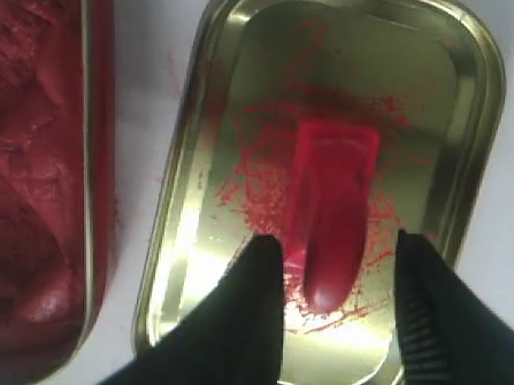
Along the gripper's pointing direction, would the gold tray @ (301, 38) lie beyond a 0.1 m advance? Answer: No.
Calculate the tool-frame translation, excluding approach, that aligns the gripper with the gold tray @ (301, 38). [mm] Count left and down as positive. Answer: 10, -39
